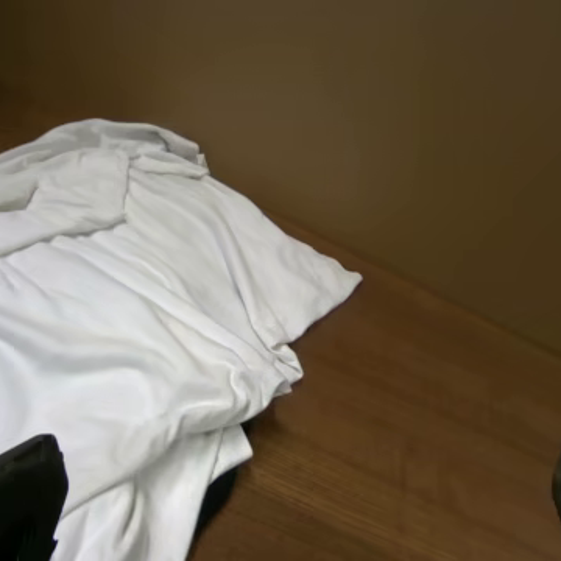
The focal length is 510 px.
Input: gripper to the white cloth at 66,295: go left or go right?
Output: Easy: left.
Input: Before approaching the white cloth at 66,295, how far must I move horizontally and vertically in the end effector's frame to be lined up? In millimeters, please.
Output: Move the gripper 153 millimeters to the left and 73 millimeters down.
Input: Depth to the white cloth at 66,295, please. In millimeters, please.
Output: Its depth is about 312 millimeters.
